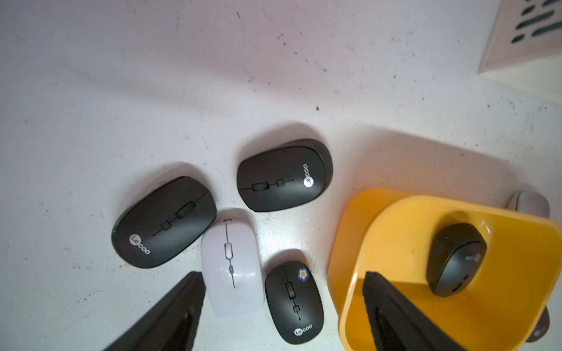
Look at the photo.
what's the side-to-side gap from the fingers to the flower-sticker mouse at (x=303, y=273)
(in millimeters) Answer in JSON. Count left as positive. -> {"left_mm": -24}
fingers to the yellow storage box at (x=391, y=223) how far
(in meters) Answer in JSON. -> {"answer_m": 0.197}
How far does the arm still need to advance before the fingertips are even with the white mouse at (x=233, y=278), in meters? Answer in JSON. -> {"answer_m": 0.069}
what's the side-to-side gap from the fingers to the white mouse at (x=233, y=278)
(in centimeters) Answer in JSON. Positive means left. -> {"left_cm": 4.9}
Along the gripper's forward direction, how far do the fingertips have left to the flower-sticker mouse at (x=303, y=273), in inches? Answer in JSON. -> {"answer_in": 3.3}
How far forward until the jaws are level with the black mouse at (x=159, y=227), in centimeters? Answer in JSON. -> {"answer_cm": 7.1}
